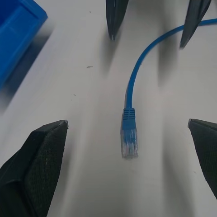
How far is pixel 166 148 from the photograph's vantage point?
0.463 ft

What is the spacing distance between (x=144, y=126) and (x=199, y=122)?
6.5 cm

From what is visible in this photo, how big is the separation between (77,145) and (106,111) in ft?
0.128

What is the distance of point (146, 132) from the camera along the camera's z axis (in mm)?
149

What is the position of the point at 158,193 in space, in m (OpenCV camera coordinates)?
(0.036, 0.061, 0.125)

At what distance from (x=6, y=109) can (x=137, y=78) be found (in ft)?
0.428

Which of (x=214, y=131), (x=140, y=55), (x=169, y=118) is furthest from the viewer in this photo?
(x=140, y=55)

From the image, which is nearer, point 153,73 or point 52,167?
point 52,167

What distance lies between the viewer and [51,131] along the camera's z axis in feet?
0.262

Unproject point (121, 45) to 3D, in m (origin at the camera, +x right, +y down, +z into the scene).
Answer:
(0.016, -0.073, 0.207)

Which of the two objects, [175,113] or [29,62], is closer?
[175,113]

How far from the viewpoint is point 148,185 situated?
128 millimetres

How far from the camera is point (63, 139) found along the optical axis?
0.318 feet

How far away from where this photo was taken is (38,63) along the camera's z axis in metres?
0.204

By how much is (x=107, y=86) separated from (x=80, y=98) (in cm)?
2.9

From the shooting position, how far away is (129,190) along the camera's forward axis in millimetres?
128

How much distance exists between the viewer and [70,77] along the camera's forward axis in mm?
189

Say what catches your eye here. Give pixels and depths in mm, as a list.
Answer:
- plug (129, 139): 144 mm
